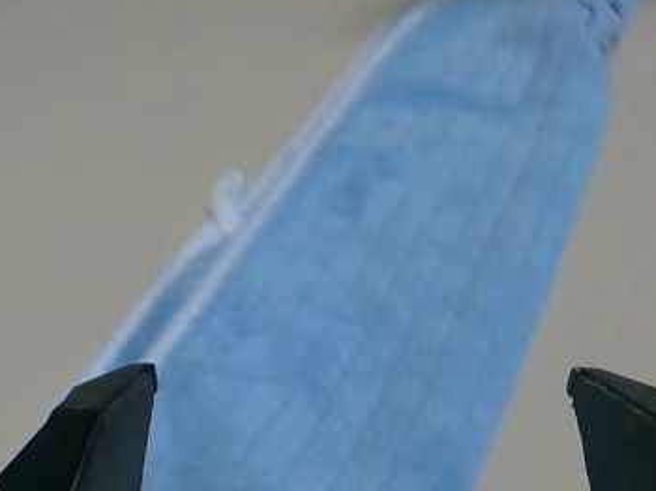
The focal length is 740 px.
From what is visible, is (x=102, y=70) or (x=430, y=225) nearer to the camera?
(x=430, y=225)

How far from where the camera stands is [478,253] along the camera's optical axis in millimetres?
269

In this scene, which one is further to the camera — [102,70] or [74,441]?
[102,70]

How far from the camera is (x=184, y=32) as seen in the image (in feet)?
1.371

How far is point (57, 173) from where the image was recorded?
33.2 centimetres

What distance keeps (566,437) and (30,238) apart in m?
0.219

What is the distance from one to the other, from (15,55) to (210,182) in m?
0.170

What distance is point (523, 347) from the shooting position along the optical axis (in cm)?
24.7

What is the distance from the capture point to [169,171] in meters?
0.328

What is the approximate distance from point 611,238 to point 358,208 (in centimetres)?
9.9

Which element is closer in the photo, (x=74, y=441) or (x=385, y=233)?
(x=74, y=441)

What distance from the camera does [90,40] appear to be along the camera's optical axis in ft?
1.368

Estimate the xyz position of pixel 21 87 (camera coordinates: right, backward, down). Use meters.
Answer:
(-0.160, -0.386, -0.082)

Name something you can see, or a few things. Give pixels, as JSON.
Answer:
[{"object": "towel", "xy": [405, 330]}]

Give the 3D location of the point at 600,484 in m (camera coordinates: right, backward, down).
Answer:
(0.040, -0.107, 0.035)

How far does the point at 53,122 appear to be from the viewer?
361 millimetres

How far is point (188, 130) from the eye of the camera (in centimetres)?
35.1

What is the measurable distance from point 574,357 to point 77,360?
170 millimetres
